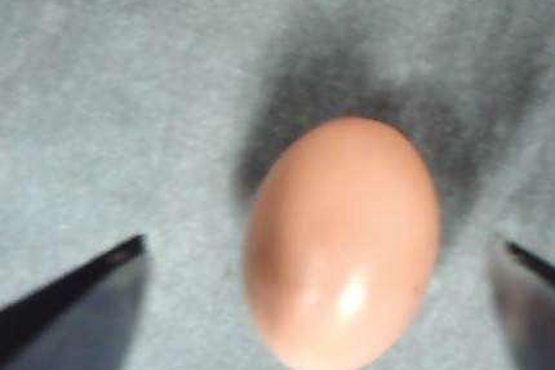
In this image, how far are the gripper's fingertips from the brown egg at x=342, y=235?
I estimate 0.013 m.
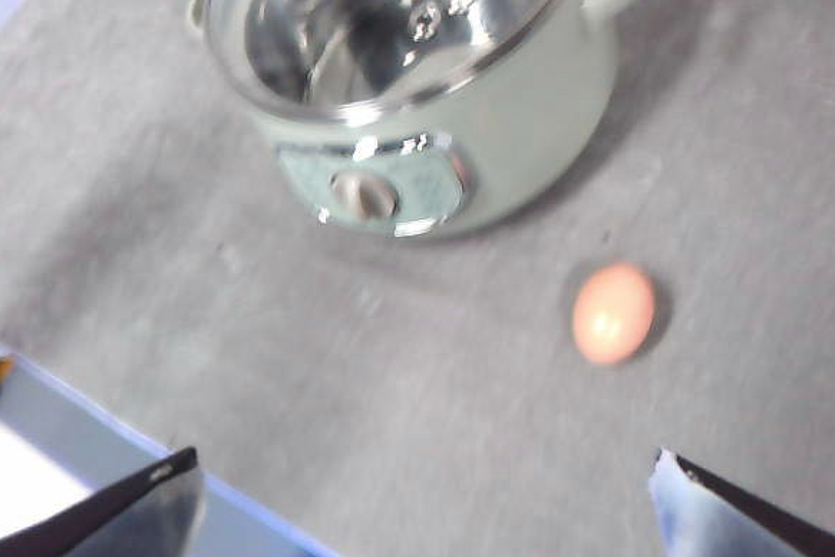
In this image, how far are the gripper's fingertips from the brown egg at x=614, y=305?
I estimate 0.255 m.
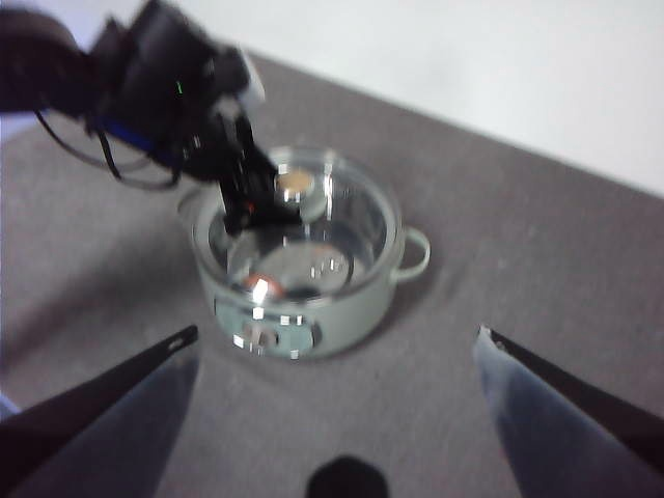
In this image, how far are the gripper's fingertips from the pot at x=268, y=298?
I estimate 0.340 m.
